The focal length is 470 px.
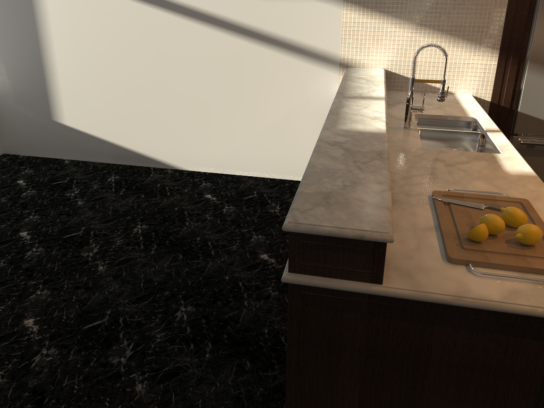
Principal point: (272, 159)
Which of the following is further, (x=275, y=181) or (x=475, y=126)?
(x=275, y=181)

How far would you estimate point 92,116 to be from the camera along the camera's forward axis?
472 centimetres

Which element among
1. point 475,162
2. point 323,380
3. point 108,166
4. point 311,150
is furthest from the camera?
point 108,166

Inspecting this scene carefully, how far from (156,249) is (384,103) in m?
1.84

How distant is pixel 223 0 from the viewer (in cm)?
404

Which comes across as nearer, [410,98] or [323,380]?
[323,380]

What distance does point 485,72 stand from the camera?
3.79m

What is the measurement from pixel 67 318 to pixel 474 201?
222 centimetres

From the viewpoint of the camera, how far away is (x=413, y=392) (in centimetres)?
157

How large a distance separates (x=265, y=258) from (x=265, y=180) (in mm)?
1349

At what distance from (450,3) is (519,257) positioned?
8.82ft

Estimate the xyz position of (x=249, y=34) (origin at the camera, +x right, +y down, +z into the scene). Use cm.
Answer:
(-20, -109, 409)

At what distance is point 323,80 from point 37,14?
9.14 feet

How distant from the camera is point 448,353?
1.48m

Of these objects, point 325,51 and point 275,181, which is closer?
point 325,51

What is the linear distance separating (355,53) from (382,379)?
9.54 feet

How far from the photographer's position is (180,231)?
354cm

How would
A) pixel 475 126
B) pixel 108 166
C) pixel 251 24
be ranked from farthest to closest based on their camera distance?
pixel 108 166 → pixel 251 24 → pixel 475 126

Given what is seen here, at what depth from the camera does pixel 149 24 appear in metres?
4.26

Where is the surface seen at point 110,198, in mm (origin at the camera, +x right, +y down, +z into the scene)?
(-1397, 340, 4065)

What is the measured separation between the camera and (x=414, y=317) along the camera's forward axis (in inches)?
57.7

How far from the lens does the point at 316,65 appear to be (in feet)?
13.3

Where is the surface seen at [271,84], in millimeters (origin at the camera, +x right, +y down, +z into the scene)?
(-7, -672, 4209)
